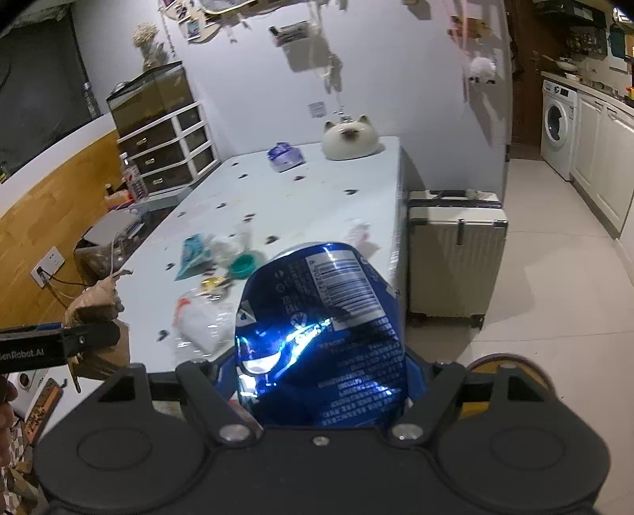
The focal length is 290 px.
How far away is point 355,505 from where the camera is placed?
0.037 meters

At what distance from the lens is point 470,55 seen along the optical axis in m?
0.650

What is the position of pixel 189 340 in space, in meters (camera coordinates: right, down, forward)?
(-0.212, 0.103, 0.427)

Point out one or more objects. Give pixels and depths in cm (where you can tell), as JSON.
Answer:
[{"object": "cream suitcase", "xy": [456, 254], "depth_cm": 94.1}, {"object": "washing machine", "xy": [556, 118]}, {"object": "dented blue drink can", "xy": [324, 329], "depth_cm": 11.3}]

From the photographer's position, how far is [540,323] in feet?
3.516

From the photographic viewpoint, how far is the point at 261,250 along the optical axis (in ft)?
1.904

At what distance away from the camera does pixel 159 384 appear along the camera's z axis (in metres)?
0.078

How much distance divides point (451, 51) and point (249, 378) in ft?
3.376

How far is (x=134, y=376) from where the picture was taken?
73mm

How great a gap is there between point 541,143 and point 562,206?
1.023m

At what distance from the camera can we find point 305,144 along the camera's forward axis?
1.038 meters

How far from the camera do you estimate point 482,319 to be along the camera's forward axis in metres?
1.125

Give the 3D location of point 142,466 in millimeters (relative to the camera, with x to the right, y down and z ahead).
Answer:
(-34, 36, 39)

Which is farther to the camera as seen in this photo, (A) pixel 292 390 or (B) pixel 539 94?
(B) pixel 539 94

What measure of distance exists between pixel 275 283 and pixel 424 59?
973 mm

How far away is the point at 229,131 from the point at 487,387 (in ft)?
4.087

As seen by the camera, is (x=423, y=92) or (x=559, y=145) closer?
(x=423, y=92)

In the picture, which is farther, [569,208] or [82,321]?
[569,208]
